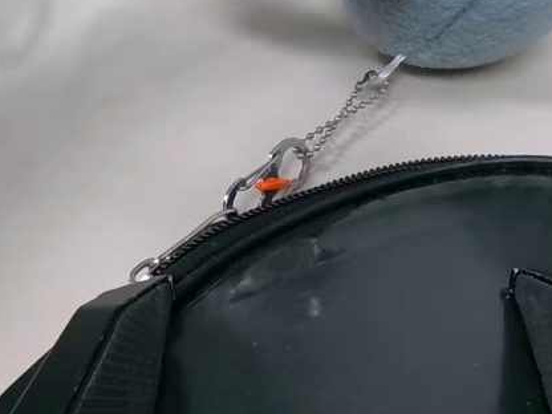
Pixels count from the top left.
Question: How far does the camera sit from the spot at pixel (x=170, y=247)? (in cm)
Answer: About 13.6 centimetres from the camera.

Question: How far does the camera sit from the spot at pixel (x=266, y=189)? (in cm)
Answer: Roughly 14.2 centimetres from the viewpoint.

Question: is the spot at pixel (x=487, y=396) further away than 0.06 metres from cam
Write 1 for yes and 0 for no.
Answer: 1

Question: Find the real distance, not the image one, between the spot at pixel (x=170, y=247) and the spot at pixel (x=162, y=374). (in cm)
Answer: About 4.7 centimetres, straight-line.

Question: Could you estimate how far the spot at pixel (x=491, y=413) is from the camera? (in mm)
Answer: Somewhere near 90 millimetres.

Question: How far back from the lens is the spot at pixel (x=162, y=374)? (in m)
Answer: Depth: 0.094 metres.

